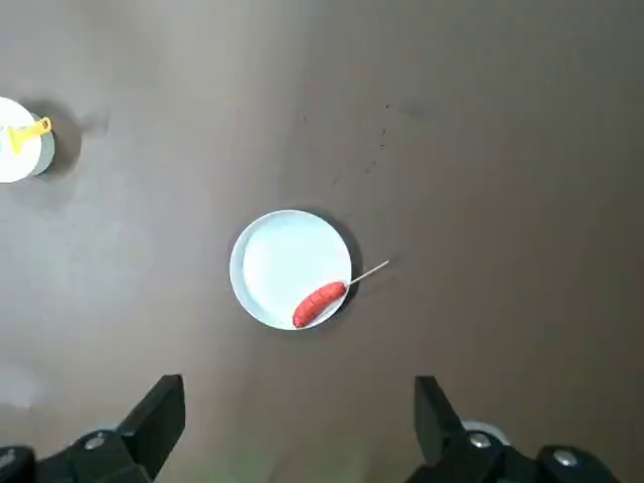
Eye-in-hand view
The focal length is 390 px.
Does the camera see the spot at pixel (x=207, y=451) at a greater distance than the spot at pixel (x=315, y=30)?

Yes.

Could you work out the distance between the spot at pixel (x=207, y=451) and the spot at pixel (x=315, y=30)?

My estimate is 0.683m.

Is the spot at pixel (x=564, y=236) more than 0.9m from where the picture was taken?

No.

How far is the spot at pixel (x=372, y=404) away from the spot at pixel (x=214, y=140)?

Around 0.479m.

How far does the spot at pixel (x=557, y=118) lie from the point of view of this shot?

0.557m from the camera.

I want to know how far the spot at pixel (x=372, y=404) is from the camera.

Approximately 0.621m.

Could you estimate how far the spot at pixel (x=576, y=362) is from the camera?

0.597m from the camera.

